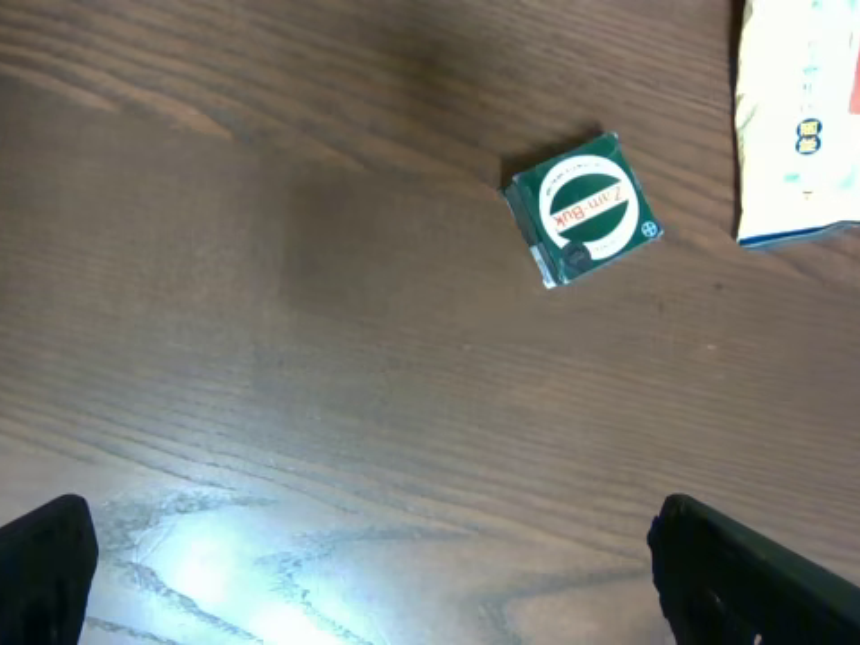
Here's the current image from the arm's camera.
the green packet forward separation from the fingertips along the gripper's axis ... 0.231 metres.
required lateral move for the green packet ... Right.
